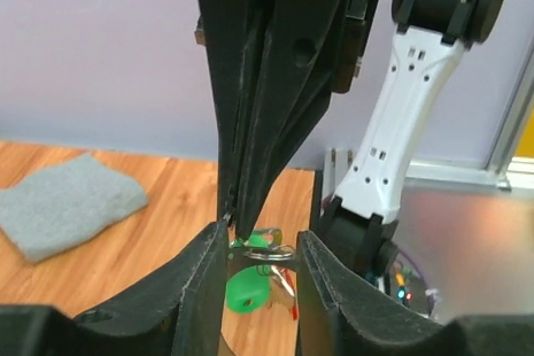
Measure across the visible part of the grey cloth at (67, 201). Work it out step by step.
True size ≈ 18.8 cm
Edge pixels: (7, 233), (122, 174)
Apparent size = √((122 - 7)² + (233 - 174)²) = 129 px
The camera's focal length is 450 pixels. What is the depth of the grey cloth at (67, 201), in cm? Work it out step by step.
Distance = focal length × true size / apparent size = 450 × 18.8 / 129 = 65.6 cm
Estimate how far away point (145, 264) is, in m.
0.612
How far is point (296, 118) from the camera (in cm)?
18.5
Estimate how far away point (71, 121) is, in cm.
87.1
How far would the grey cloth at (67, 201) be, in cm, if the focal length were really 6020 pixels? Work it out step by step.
Distance = focal length × true size / apparent size = 6020 × 18.8 / 129 = 877.3 cm
